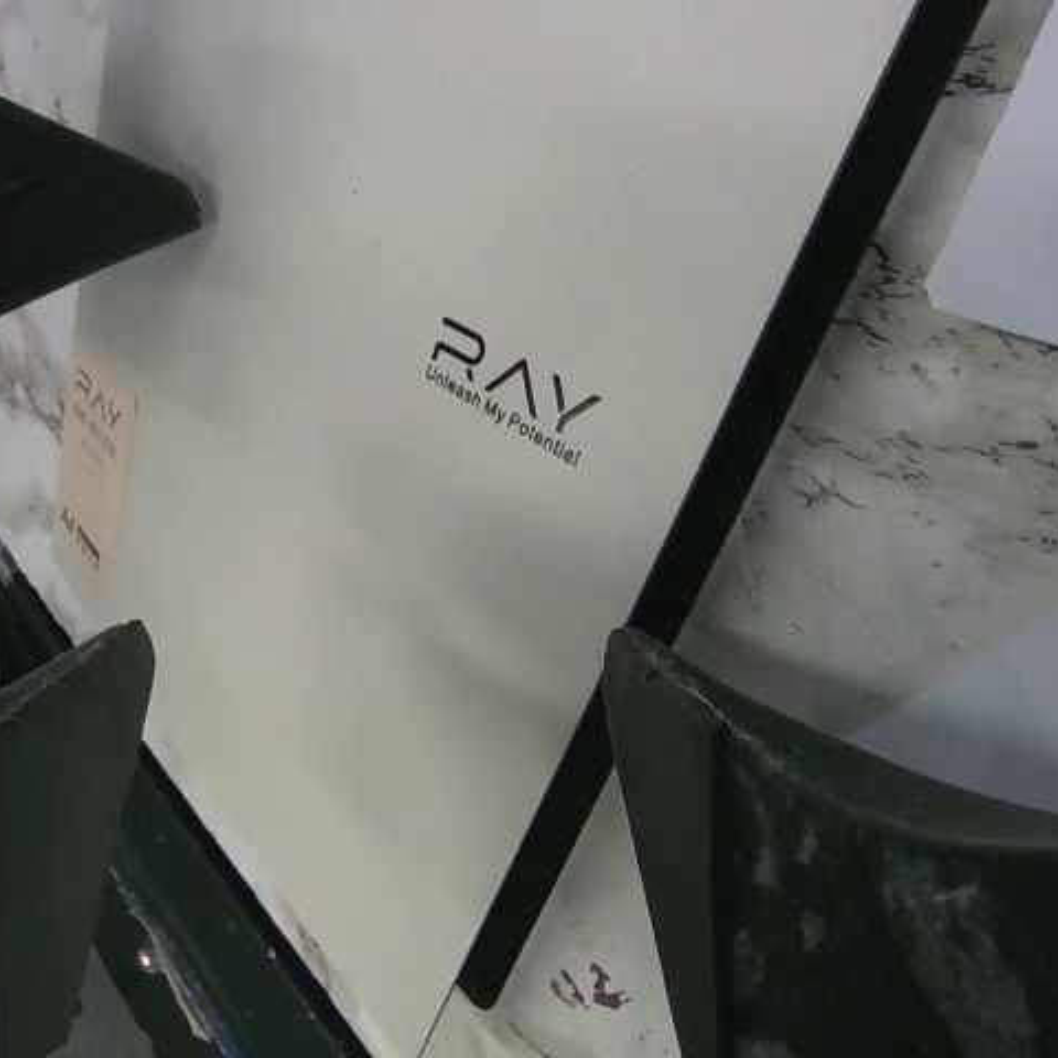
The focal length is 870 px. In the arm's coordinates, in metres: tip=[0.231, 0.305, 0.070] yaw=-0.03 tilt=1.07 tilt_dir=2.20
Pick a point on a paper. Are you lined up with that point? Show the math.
Paper: at (1019, 265)
Spot straight below the gripper: (520, 617)
Offset right in the image ≈ 0.080 m
Offset up in the image ≈ 0.057 m
Image right, in the arm's axes = (cos(yaw), sin(yaw)) = (cos(-0.03), sin(-0.03)) = (1.000, -0.030)
Image up, in the arm's axes = (-sin(yaw), cos(yaw)) = (0.030, 1.000)
Move = offset right × image right + offset up × image up = 0.080 × (1.000, -0.030) + 0.057 × (0.030, 1.000) = (0.082, 0.055) m
New position = tip + move = (0.231, 0.305) + (0.082, 0.055) = (0.313, 0.360) m
Distance to move = √(0.082² + 0.055²) = 0.099 m
Lined up (within 0.02 m)? 0.099 ≥ 0.02, so no
